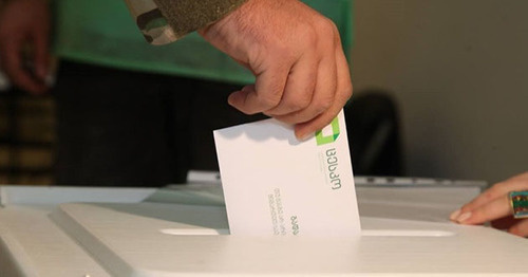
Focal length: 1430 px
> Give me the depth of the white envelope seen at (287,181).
117.6 cm
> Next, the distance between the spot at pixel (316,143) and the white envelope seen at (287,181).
3.9 cm
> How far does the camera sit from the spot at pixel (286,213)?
117.3 cm
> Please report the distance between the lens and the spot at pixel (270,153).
117.6 cm
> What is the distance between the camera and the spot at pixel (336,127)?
118.0 cm
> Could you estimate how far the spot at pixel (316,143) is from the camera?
117.7 cm
